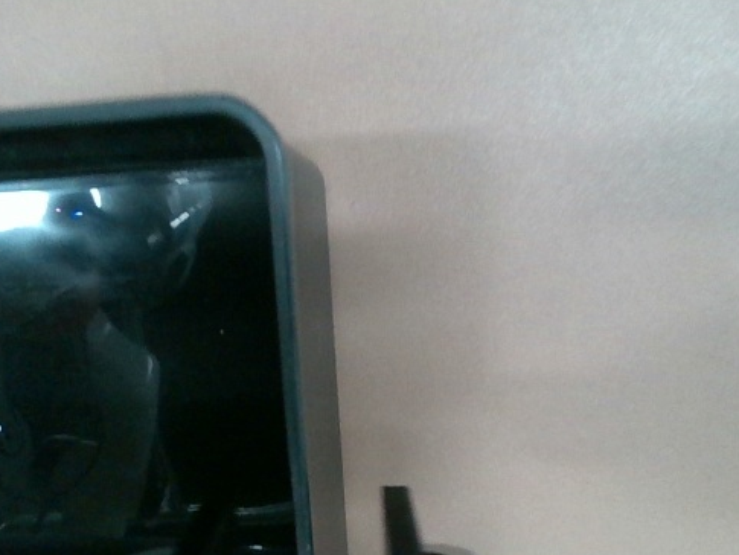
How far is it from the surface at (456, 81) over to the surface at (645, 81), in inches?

roughly 2.5 inches

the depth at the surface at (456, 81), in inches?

roughly 8.2 inches

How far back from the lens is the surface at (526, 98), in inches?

roughly 8.1 inches

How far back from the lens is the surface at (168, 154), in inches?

roughly 7.3 inches

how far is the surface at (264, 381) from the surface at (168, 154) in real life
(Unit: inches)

roughly 3.5 inches

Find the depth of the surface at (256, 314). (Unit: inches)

roughly 8.4 inches

